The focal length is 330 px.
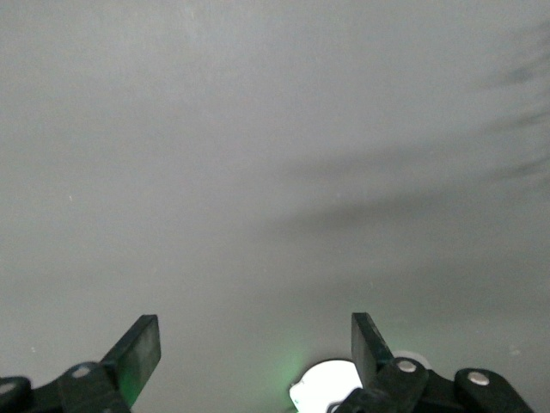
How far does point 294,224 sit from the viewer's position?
0.56 m

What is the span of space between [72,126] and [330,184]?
405 millimetres

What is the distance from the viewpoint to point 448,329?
2.067ft

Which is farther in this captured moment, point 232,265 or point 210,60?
point 232,265

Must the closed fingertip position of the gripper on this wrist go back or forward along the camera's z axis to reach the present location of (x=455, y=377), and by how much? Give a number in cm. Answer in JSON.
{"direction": "back", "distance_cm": 6.3}

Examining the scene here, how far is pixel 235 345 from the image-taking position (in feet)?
2.10

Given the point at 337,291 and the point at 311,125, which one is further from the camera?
the point at 337,291

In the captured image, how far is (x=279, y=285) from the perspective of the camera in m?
0.59

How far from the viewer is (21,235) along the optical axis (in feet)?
1.83

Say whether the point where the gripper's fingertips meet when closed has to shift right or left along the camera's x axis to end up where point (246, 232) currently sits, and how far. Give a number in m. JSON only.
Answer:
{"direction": "left", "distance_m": 0.042}

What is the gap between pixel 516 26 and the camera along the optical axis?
45.7 cm

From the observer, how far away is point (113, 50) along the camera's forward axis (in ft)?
1.52

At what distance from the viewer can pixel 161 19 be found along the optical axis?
452 millimetres

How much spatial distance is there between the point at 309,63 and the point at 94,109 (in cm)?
32.4

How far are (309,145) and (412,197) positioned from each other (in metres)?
0.19

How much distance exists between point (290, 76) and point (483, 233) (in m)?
0.41

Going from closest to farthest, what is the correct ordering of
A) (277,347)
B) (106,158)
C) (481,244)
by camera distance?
1. (106,158)
2. (481,244)
3. (277,347)

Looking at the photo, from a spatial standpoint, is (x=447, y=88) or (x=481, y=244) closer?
(x=447, y=88)

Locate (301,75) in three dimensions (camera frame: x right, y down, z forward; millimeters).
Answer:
(34, -194, 477)

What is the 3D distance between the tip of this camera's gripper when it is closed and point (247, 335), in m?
0.50

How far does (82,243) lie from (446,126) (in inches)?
24.39

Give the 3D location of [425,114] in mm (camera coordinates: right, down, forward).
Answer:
(222, -144, 497)

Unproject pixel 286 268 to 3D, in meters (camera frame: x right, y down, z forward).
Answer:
(0.016, 0.103, 0.584)

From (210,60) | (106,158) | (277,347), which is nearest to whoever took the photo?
(210,60)

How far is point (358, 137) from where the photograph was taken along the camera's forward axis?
1.665ft

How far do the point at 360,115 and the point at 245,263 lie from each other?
307 millimetres

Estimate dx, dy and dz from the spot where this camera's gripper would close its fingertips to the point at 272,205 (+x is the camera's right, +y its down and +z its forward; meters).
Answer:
(0.002, -0.070, 0.380)
